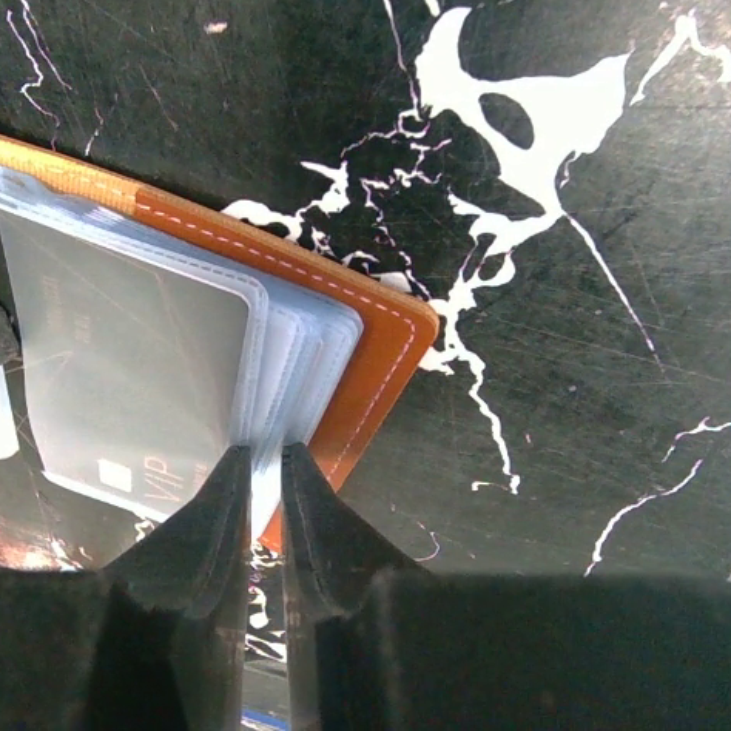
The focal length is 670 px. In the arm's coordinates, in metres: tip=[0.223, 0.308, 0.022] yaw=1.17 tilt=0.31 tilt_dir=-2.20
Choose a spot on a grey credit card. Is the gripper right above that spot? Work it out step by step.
Grey credit card: pixel (130, 326)
Where the gripper would land: (278, 418)
Error right in the image ≈ -0.028 m
Error up in the image ≈ 0.032 m
Image right, in the arm's axes = (cos(yaw), sin(yaw)) = (cos(1.17), sin(1.17)) = (0.390, 0.921)
Image up, in the arm's axes = (-sin(yaw), cos(yaw)) = (-0.921, 0.390)
Move = error right × image right + error up × image up = -0.028 × (0.390, 0.921) + 0.032 × (-0.921, 0.390) = (-0.040, -0.013) m
Goal = tip + move = (0.223, 0.308) + (-0.040, -0.013) = (0.183, 0.295) m
Distance to move = √((-0.040)² + (-0.013)²) = 0.042 m
Lined up (within 0.02 m)? 0.042 ≥ 0.02, so no
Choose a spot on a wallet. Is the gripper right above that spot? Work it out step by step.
Wallet: pixel (212, 341)
Where the gripper would land: (278, 418)
Error right in the image ≈ -0.010 m
Error up in the image ≈ 0.033 m
Image right, in the arm's axes = (cos(yaw), sin(yaw)) = (cos(1.17), sin(1.17)) = (0.390, 0.921)
Image up, in the arm's axes = (-sin(yaw), cos(yaw)) = (-0.921, 0.390)
Move = error right × image right + error up × image up = -0.010 × (0.390, 0.921) + 0.033 × (-0.921, 0.390) = (-0.034, 0.004) m
Goal = tip + move = (0.223, 0.308) + (-0.034, 0.004) = (0.189, 0.312) m
Distance to move = √((-0.034)² + 0.004²) = 0.034 m
Lined up (within 0.02 m)? 0.034 ≥ 0.02, so no
